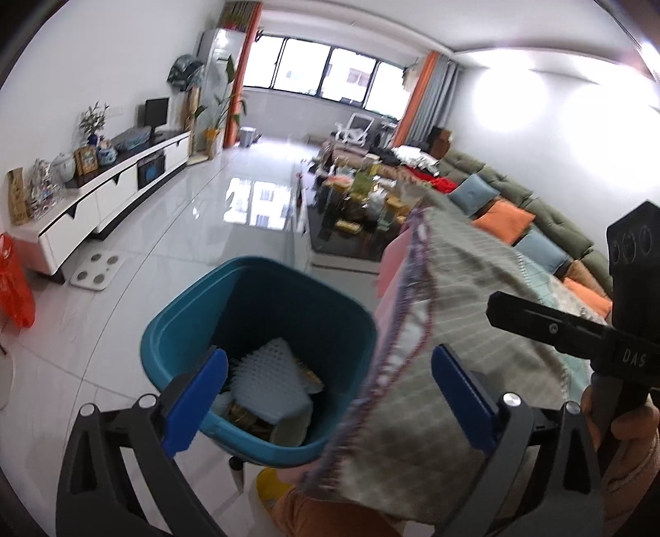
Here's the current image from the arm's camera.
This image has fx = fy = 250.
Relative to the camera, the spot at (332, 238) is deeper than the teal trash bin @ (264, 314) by 24 inches.
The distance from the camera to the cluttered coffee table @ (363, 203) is 41 inches.
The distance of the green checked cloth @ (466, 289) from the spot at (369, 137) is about 168 inches.
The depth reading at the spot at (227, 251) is 52 inches.
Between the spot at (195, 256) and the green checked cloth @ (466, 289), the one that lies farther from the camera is the spot at (195, 256).
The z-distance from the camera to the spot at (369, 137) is 149 inches.
